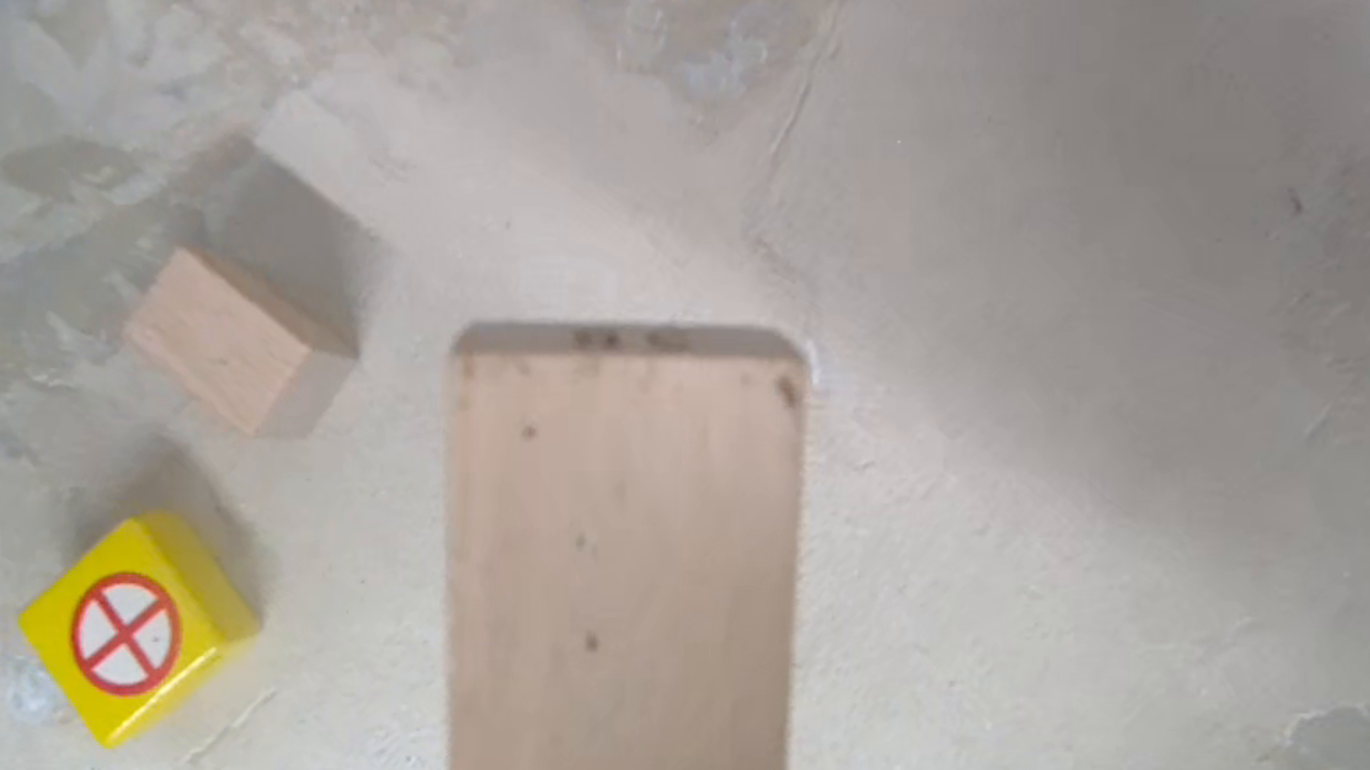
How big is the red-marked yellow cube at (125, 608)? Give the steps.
True size ≈ 3.0 cm
Endpoints: (86, 556), (189, 692)
Size in the image = √((189 − 86)² + (692 − 556)²) = 171 px
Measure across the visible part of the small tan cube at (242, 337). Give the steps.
True size ≈ 2.2 cm
Endpoints: (198, 400), (276, 292)
Size in the image = √((276 − 198)² + (400 − 292)²) = 133 px
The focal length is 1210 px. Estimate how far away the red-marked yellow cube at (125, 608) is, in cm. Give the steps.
Depth = focal length × true size / size in the image = 1210 × 3.0 / 171 = 21.2 cm
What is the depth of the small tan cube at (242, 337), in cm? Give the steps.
Depth = focal length × true size / size in the image = 1210 × 2.2 / 133 = 20.0 cm
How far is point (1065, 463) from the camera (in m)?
0.226
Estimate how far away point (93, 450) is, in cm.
24.1
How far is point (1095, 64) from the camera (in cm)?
22.8
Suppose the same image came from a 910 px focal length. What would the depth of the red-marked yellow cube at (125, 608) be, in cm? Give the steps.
Depth = focal length × true size / size in the image = 910 × 3.0 / 171 = 16.0 cm
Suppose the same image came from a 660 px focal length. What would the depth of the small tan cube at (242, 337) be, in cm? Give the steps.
Depth = focal length × true size / size in the image = 660 × 2.2 / 133 = 10.9 cm
